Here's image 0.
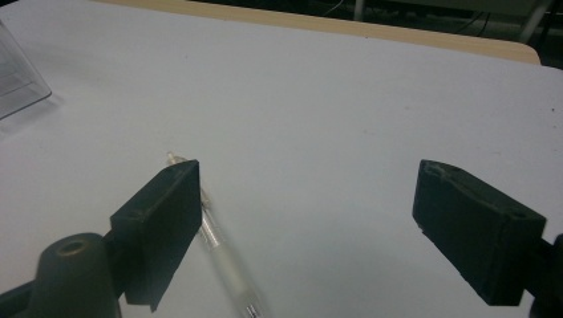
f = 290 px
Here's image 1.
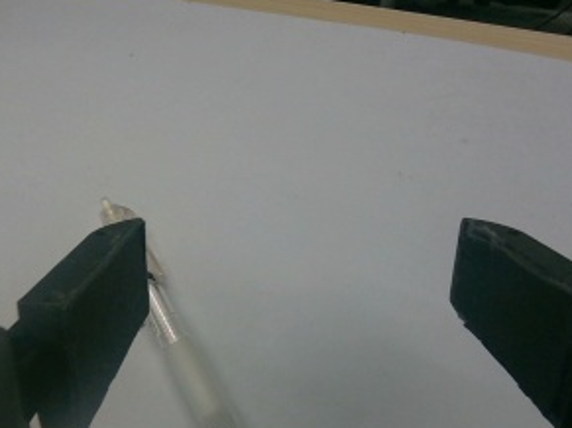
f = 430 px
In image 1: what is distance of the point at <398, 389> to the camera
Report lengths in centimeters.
16.2 cm.

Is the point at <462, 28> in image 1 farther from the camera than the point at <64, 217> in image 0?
Yep.

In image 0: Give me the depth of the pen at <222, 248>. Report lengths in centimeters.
17.6 cm.

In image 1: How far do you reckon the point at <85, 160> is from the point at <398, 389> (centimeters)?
20.8 cm.

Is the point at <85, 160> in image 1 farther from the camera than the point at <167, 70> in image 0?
Nope.

